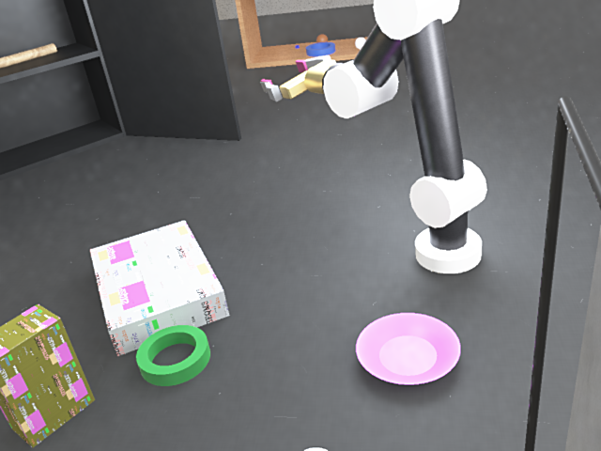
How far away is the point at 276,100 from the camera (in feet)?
3.81

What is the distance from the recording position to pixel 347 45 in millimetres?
2348

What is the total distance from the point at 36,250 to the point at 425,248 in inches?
32.63

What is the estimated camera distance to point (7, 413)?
32.48 inches

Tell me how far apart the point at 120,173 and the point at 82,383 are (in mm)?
839

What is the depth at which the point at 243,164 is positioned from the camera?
154.4 cm

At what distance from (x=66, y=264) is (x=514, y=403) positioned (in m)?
0.90

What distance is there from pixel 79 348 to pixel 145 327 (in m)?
0.13

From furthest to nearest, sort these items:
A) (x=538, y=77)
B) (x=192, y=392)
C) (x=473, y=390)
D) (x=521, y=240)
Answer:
(x=538, y=77) > (x=521, y=240) > (x=192, y=392) > (x=473, y=390)

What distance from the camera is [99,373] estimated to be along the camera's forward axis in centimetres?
93.6

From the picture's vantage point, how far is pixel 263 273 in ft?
3.65

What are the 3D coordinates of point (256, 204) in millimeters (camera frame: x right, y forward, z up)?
(-98, 1350, 48)

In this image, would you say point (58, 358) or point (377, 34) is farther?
point (377, 34)

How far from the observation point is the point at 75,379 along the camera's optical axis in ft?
2.79

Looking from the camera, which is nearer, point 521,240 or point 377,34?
point 377,34

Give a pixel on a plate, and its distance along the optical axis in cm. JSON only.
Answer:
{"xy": [408, 349], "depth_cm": 89.1}

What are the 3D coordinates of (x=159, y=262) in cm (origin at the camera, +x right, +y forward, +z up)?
(-25.7, 108.9, -6.7)

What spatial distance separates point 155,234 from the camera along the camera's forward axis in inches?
46.46
